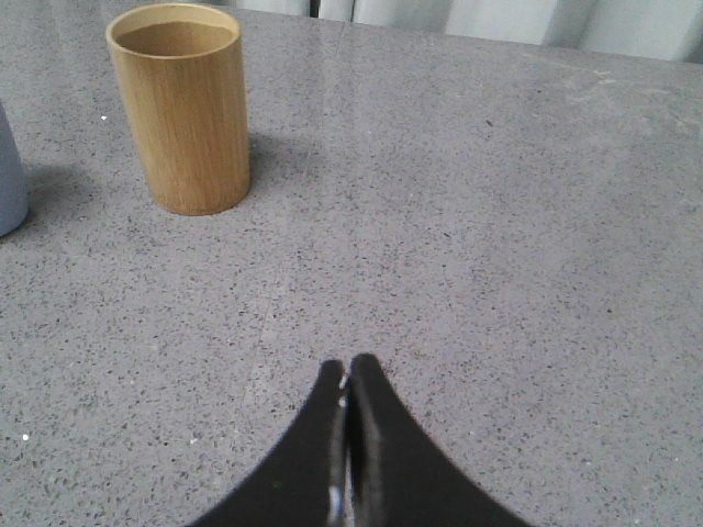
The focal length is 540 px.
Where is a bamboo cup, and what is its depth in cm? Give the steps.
Position in the image: (183, 79)
Edges: (129, 122), (244, 92)
Size in the image = √((244 − 129)² + (122 − 92)²) = 119 px
True size ≈ 7.8 cm
Distance from the camera = focal length × true size ÷ size in the image = 540 × 7.8 ÷ 119 = 35.4 cm
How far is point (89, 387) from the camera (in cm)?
31.0
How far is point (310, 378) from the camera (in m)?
0.324
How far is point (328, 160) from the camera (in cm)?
47.4
